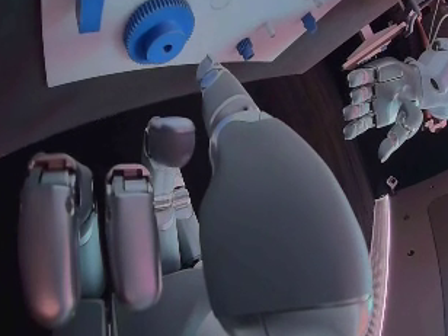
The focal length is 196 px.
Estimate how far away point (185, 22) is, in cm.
14.3
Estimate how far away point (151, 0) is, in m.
0.121
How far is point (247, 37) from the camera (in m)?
0.247
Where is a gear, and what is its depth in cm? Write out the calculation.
Location: (159, 28)
Edges: (131, 57), (187, 1)
Size in pixels = √((187 - 131)² + (57 - 1)²) = 79 px
Actual size ≈ 5.7 cm
Depth = focal length × actual size / size in pixels = 196 × 5.7 / 79 = 14.1 cm
